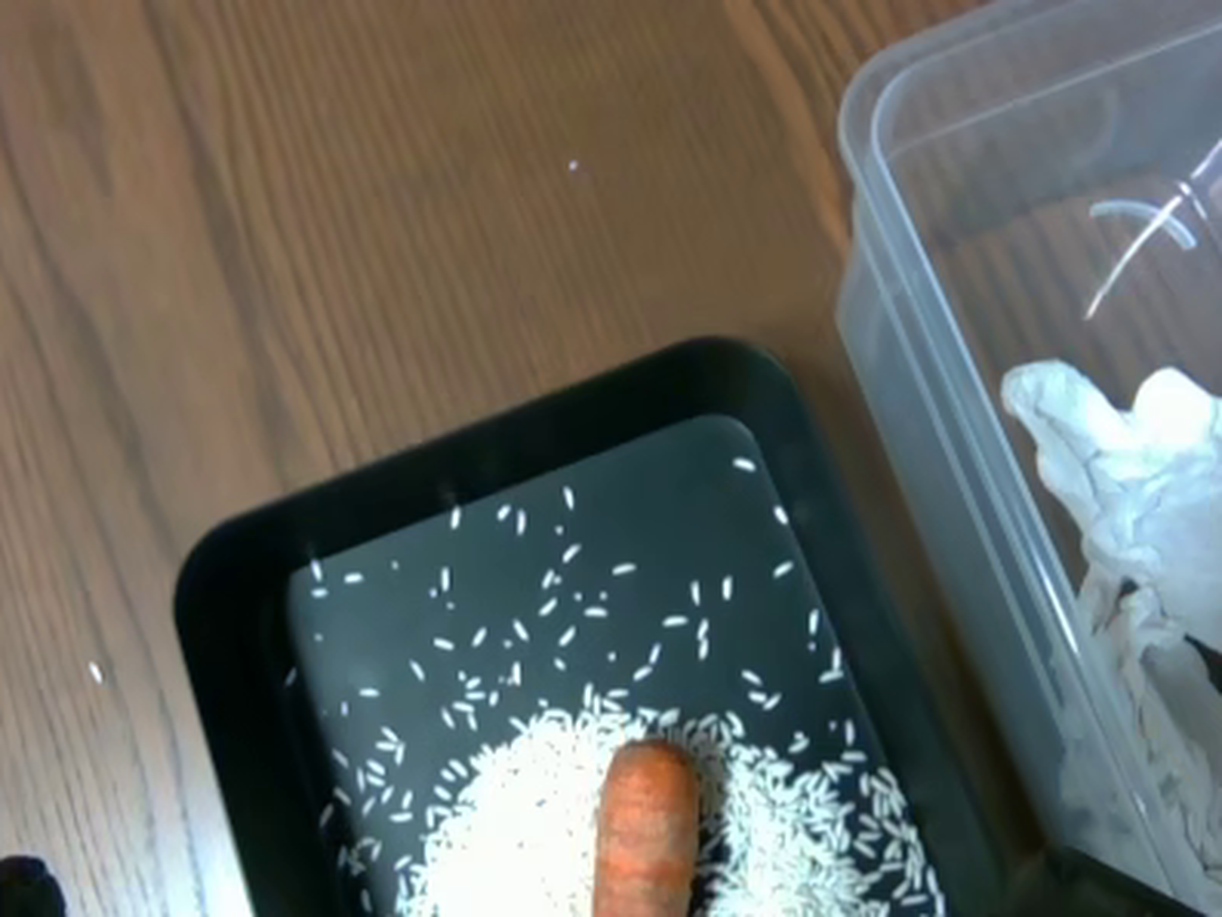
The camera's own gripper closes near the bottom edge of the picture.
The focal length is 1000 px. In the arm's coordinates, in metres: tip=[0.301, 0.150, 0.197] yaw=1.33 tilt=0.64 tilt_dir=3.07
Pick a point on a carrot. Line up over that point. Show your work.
Carrot: pixel (647, 820)
Where the gripper would land: (606, 794)
Gap right in the picture ≈ 0.011 m
Gap up in the picture ≈ -0.007 m
Picture right, in the arm's axes = (cos(yaw), sin(yaw)) = (cos(1.33), sin(1.33)) = (0.238, 0.971)
Picture up, in the arm's axes = (-sin(yaw), cos(yaw)) = (-0.971, 0.238)
Move = gap right × picture right + gap up × picture up = 0.011 × (0.238, 0.971) + (-0.007) × (-0.971, 0.238) = (0.009, 0.009) m
New position = tip + move = (0.301, 0.150) + (0.009, 0.009) = (0.310, 0.159) m
Length of the move = √(0.009² + 0.009²) = 0.013 m
Lined up to begin with (within 0.02 m)? 0.013 < 0.02, so yes
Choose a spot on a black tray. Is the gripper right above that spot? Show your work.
Black tray: pixel (297, 635)
Where the gripper would land: (606, 794)
Gap right in the picture ≈ -0.100 m
Gap up in the picture ≈ 0.046 m
Picture right, in the arm's axes = (cos(yaw), sin(yaw)) = (cos(1.33), sin(1.33)) = (0.238, 0.971)
Picture up, in the arm's axes = (-sin(yaw), cos(yaw)) = (-0.971, 0.238)
Move = gap right × picture right + gap up × picture up = -0.100 × (0.238, 0.971) + 0.046 × (-0.971, 0.238) = (-0.068, -0.086) m
New position = tip + move = (0.301, 0.150) + (-0.068, -0.086) = (0.233, 0.064) m
Length of the move = √((-0.068)² + (-0.086)²) = 0.110 m
Lined up (within 0.02 m)? 0.110 ≥ 0.02, so no
